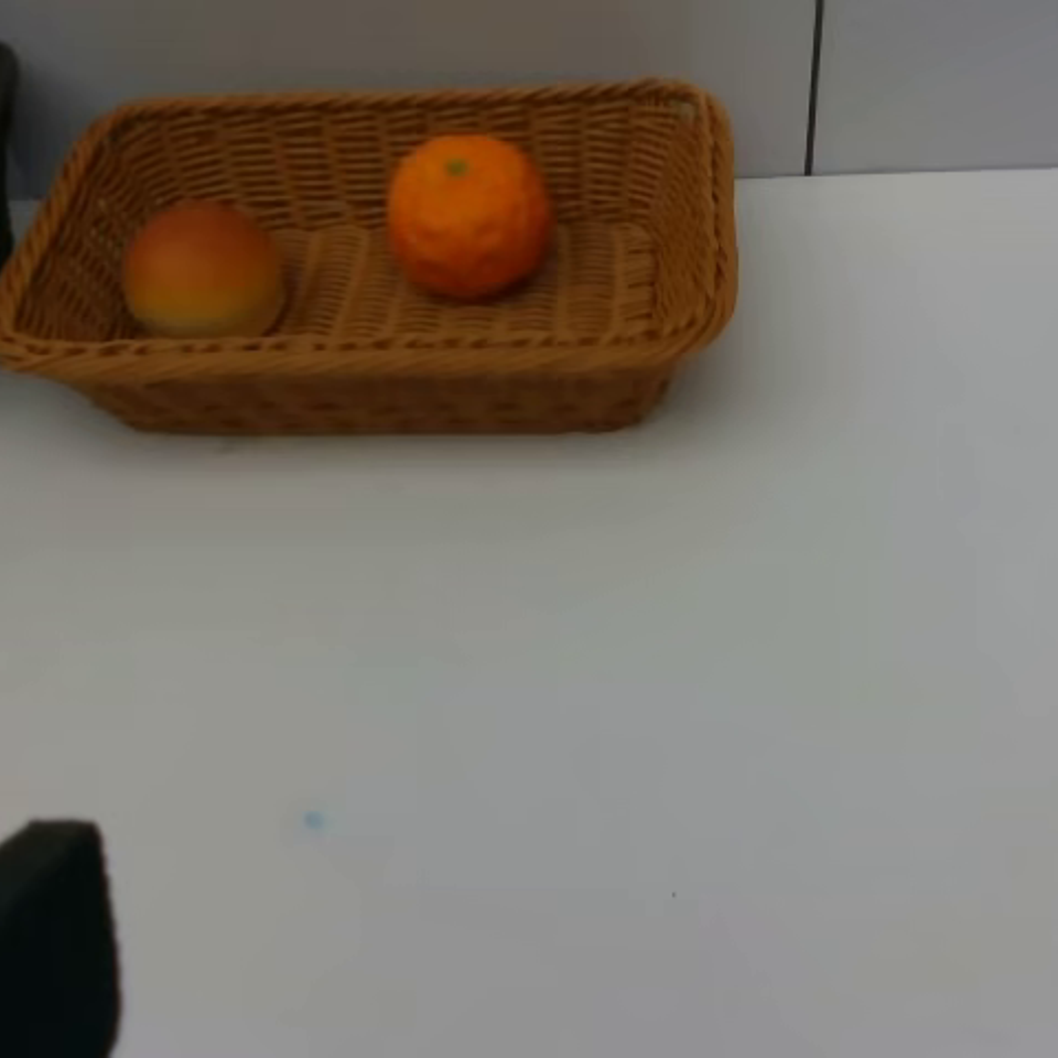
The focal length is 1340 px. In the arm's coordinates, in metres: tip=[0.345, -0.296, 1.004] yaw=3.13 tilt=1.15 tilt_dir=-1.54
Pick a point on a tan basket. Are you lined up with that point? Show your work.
Tan basket: pixel (580, 351)
Going straight down, the gripper lands: below the picture
Gap right in the picture ≈ -0.001 m
Gap up in the picture ≈ 0.321 m
Picture right, in the arm's axes = (cos(yaw), sin(yaw)) = (cos(3.13), sin(3.13)) = (-1.000, 0.012)
Picture up, in the arm's axes = (-sin(yaw), cos(yaw)) = (-0.012, -1.000)
Move = gap right · picture right + gap up · picture up = -0.001 · (-1.000, 0.012) + 0.321 · (-0.012, -1.000) = (-0.003, -0.321) m
Goal = tip + move = (0.345, -0.296) + (-0.003, -0.321) = (0.342, -0.617) m
Length of the move = √((-0.003)² + (-0.321)²) = 0.321 m
Lined up (within 0.02 m)? 0.321 ≥ 0.02, so no
